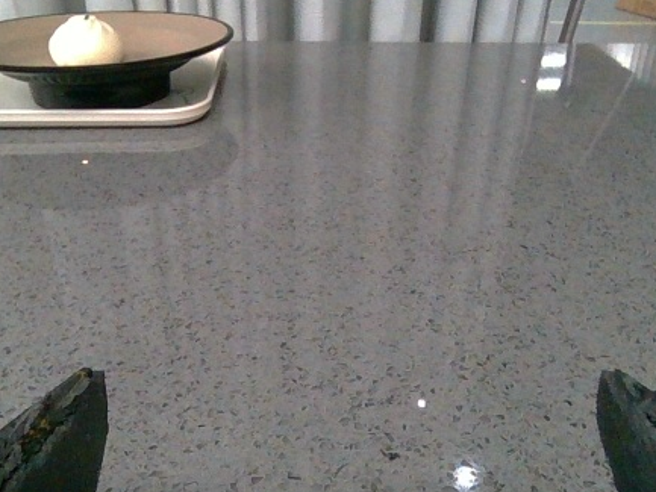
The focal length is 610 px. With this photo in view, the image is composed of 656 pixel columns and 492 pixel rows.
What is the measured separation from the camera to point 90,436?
0.090m

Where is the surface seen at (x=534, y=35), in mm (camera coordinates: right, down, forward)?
(243, -250, 731)

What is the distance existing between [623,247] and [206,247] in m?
0.205

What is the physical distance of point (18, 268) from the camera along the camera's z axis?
268 mm

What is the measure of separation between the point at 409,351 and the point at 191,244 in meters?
0.124

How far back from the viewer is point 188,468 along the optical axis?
17.6 cm

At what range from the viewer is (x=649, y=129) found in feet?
1.534

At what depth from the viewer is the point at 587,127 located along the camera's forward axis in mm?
464

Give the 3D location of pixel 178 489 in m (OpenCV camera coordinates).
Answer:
(-0.043, 0.070, 0.170)

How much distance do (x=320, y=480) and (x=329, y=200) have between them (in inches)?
7.53

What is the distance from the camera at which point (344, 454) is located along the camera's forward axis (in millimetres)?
184

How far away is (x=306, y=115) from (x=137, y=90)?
13.4 centimetres

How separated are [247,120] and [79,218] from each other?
182 millimetres

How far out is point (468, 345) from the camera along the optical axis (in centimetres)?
23.4

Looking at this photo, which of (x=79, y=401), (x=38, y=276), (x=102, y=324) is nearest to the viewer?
(x=79, y=401)

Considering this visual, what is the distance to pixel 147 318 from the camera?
0.240 m

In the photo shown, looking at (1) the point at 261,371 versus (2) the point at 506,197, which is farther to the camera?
(2) the point at 506,197

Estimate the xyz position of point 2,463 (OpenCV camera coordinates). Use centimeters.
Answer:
(-4.0, 2.7, 7.1)

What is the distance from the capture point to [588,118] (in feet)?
1.596

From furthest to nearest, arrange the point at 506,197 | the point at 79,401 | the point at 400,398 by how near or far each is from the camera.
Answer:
the point at 506,197 > the point at 400,398 > the point at 79,401

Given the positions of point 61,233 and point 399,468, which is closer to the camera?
point 399,468

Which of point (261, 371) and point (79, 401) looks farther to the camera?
point (261, 371)

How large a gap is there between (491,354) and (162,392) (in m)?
0.121
